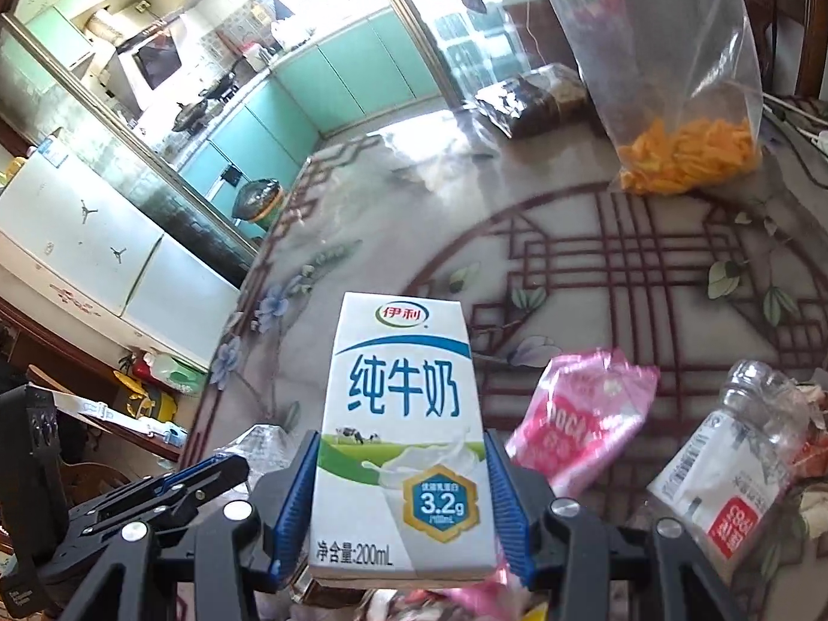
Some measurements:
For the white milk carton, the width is 0.050 metres.
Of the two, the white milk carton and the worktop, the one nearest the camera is the white milk carton.
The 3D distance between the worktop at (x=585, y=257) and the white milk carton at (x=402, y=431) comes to 0.218 metres.
